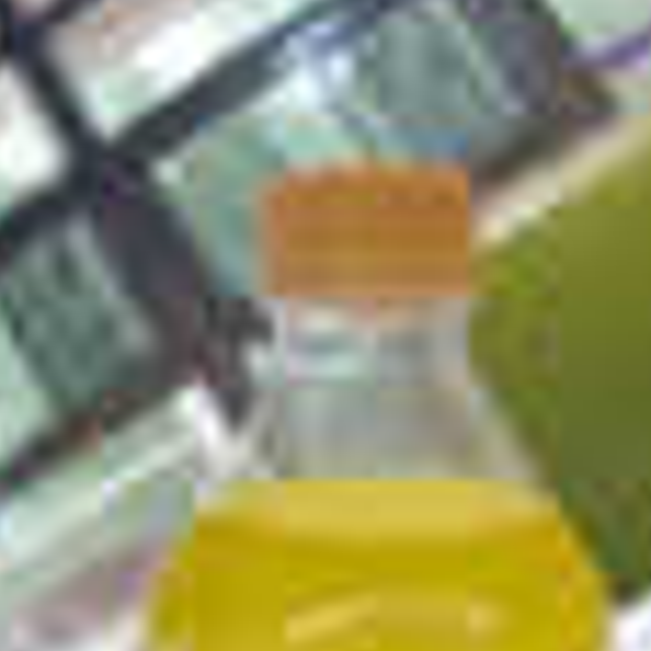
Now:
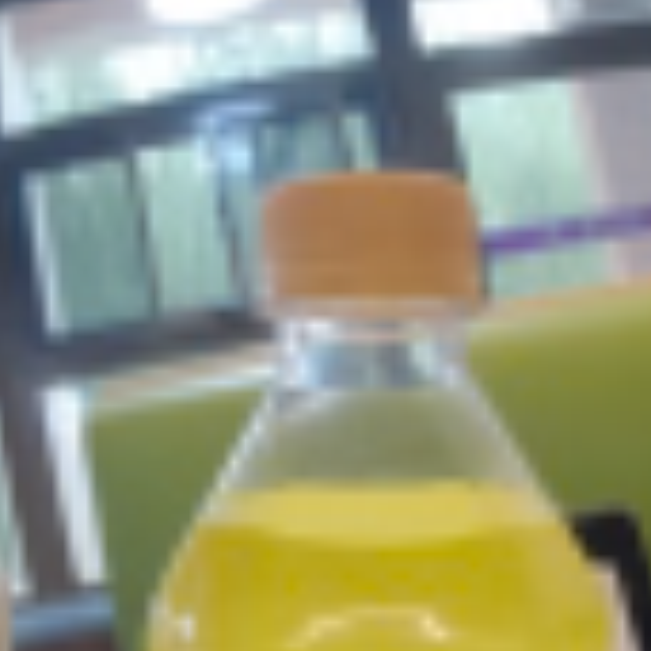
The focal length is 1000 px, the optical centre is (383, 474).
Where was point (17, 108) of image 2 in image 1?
[111, 109]
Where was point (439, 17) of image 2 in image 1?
out of view
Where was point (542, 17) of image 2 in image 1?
out of view
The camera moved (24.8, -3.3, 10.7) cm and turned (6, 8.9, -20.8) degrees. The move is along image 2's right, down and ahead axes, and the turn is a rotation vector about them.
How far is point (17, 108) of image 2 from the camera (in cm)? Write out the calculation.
Match in image 1: (111, 109)
Lens distortion: too large to triangulate
Depth by eye ≈ 280.0 cm
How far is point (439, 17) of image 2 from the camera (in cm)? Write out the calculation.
Match in image 1: out of view, so can't triangulate
Depth by eye ≈ 288.8 cm
